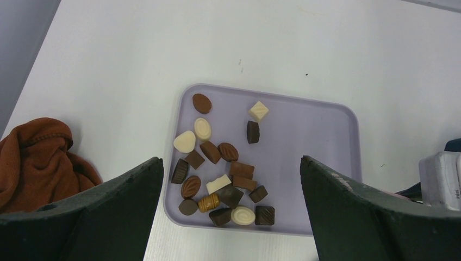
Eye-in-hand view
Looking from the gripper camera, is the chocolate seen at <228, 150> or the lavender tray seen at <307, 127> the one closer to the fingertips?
chocolate
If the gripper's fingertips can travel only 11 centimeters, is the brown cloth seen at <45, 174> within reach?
No
